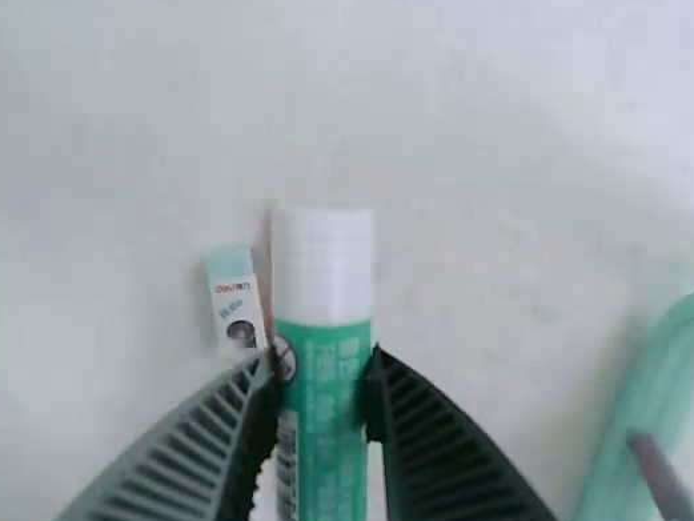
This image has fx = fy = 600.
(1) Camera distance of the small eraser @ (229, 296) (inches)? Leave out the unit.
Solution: 8.2
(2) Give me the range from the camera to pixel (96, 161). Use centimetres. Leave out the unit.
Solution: 20.6
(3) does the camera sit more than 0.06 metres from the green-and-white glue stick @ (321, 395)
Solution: Yes
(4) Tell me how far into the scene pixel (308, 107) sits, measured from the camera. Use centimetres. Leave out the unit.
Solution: 20.5
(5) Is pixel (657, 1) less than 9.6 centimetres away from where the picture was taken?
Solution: No
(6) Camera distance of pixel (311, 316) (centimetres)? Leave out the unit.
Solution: 12.7
